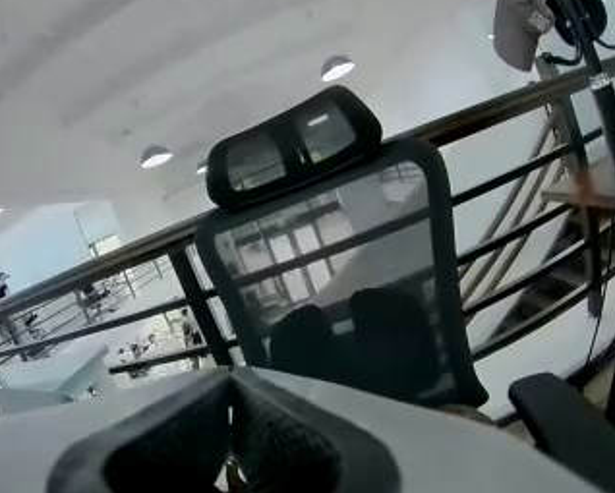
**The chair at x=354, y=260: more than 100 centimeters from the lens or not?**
no

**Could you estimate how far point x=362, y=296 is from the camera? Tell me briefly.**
From the lens, point x=362, y=296 is about 53.8 centimeters away.

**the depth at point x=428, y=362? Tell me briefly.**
Point x=428, y=362 is at a depth of 51.4 centimeters.

